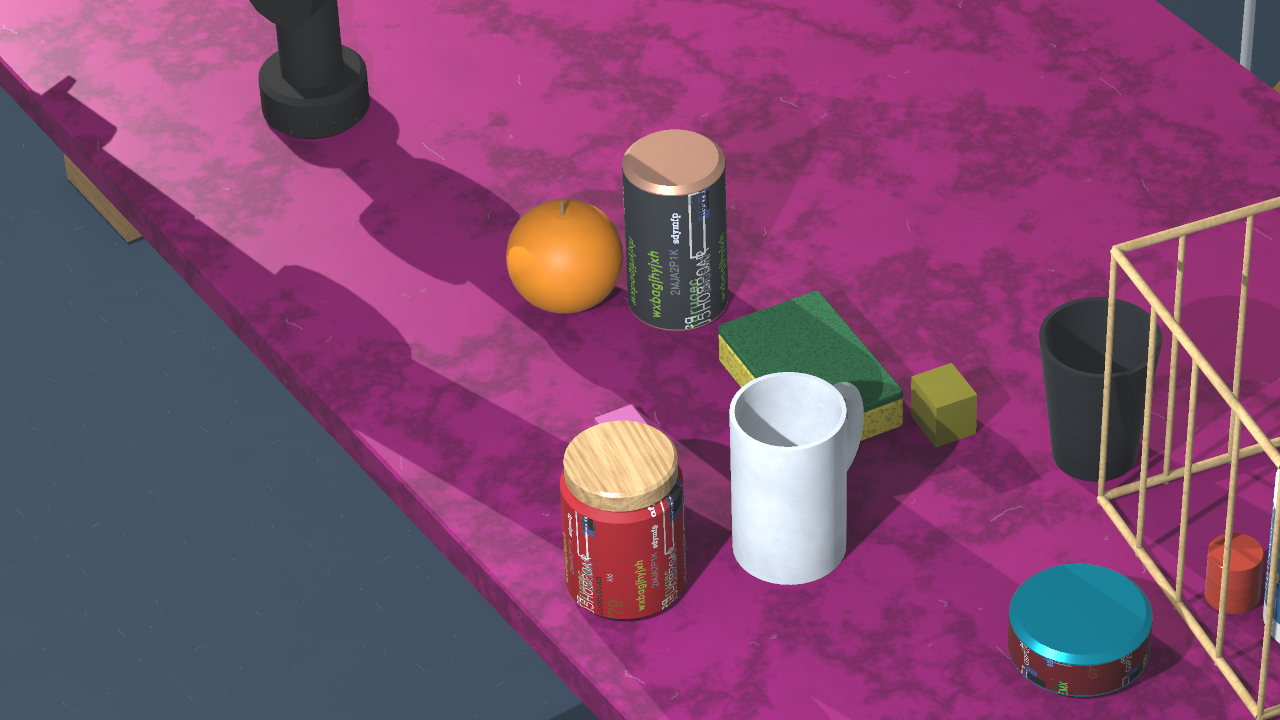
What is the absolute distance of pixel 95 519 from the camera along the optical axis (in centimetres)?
398.9

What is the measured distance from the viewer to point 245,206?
9.467 ft

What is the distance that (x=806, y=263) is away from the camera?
282.2 centimetres

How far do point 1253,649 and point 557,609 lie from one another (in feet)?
1.377

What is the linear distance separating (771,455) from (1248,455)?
33.3 centimetres

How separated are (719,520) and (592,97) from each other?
439 millimetres

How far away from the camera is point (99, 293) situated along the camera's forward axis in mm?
4236

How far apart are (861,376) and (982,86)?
0.350m

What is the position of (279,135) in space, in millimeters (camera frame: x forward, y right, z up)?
(2943, -250, 156)

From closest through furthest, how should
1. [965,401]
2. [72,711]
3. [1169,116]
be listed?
[965,401] < [1169,116] < [72,711]

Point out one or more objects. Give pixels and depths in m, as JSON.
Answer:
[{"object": "block", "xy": [943, 405], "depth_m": 2.662}, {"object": "jar", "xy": [623, 520], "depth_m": 2.515}]

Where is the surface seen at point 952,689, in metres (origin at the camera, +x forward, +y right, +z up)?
(2.523, 0.186, -0.196)

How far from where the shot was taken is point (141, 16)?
305.2 centimetres

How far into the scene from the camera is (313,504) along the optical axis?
3.995m

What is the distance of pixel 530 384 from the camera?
274.0 cm

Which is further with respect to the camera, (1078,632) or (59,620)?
(59,620)

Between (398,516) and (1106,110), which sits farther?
(398,516)

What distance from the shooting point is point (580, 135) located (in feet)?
9.621
